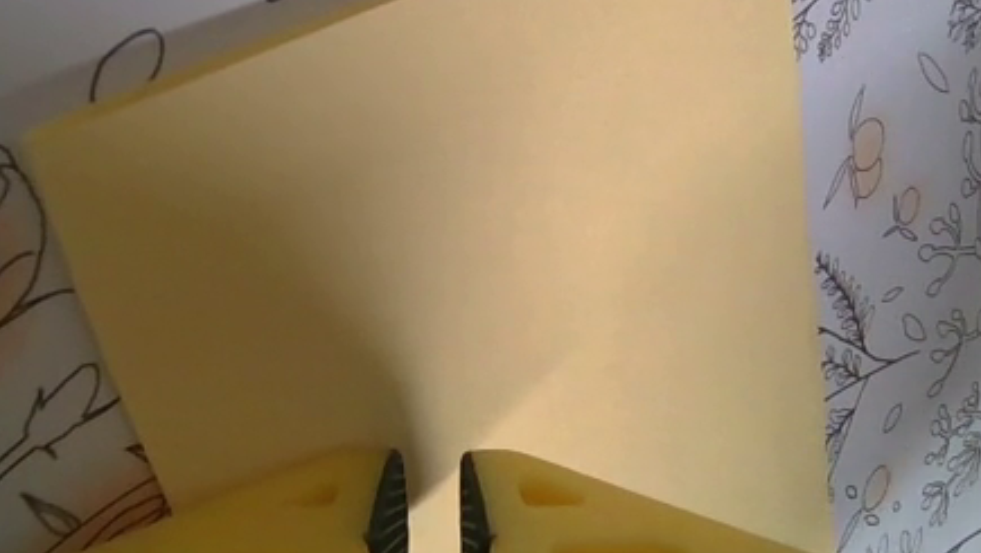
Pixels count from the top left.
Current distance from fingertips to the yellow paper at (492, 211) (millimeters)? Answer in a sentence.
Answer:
The Euclidean distance from the gripper fingertips to the yellow paper at (492, 211) is 30 mm.
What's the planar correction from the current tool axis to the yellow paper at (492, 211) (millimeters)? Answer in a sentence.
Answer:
Aligning the claw with the yellow paper at (492, 211) in the tool frame takes 7 mm right and 26 mm up.
